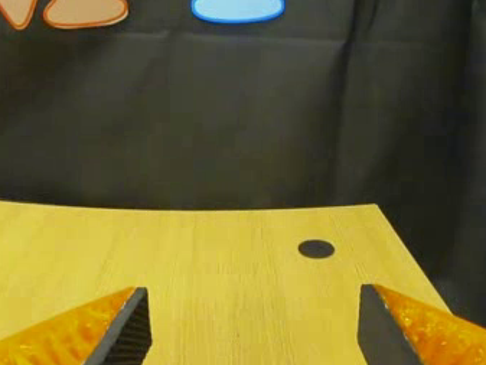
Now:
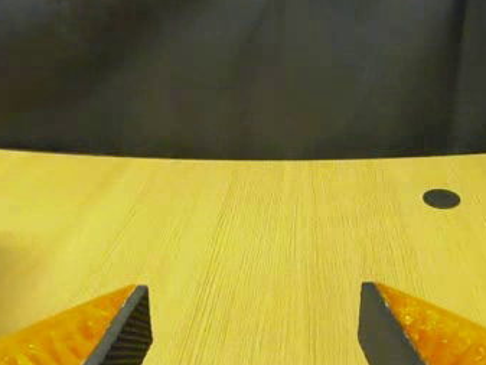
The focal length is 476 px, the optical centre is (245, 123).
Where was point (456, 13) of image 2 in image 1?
[337, 70]
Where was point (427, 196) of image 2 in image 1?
[303, 246]
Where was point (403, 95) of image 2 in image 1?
[283, 149]
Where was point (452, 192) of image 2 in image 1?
[327, 242]
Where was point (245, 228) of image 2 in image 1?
[122, 279]
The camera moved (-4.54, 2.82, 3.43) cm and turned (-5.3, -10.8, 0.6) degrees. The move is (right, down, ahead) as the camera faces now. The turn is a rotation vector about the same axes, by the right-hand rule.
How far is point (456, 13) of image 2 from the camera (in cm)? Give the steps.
Match in image 1: (337, 70)
Lens distortion: too large to triangulate
Estimated depth ~ 72.9 cm
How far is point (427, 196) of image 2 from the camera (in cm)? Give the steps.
Match in image 1: (303, 246)
Lens distortion: too large to triangulate
Estimated depth ~ 61.9 cm
